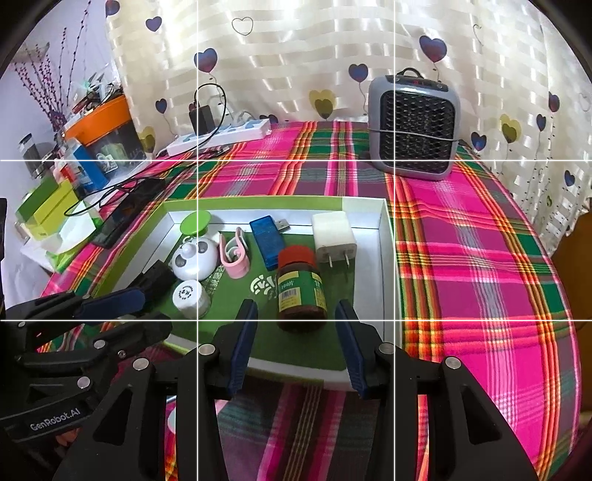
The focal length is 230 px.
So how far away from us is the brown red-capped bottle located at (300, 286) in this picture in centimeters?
around 13.5 centimetres
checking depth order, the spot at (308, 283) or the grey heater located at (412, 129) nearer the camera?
the spot at (308, 283)
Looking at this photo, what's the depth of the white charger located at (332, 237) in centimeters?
around 17.6 centimetres
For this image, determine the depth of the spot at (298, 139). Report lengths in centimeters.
around 39.2 centimetres
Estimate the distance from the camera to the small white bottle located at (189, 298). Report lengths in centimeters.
around 15.3 centimetres
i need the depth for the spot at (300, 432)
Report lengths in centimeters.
around 10.2 centimetres
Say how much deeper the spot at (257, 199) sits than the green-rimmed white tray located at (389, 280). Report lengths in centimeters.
around 5.9 centimetres
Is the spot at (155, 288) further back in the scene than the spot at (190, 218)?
nope
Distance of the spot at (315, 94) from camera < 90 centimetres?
yep
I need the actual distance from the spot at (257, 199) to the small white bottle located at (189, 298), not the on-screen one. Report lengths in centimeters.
around 10.6 centimetres
